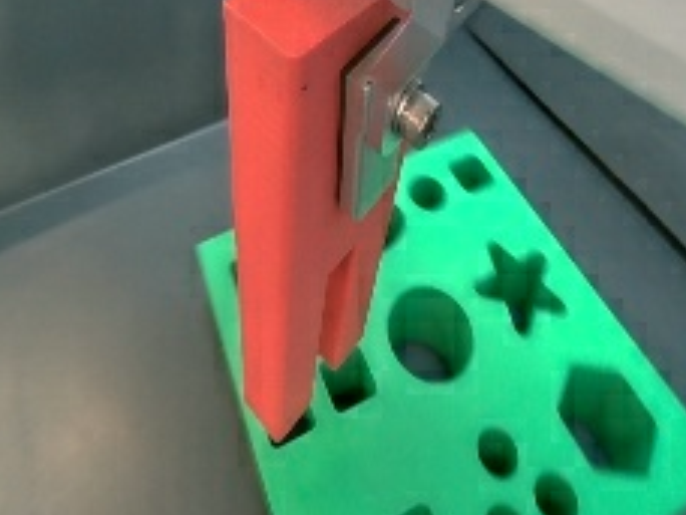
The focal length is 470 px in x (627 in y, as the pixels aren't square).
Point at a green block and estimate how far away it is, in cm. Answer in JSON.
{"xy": [494, 441], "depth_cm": 26.0}
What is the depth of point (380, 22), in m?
0.114
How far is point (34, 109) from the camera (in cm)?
38.3
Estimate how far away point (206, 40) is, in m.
0.417
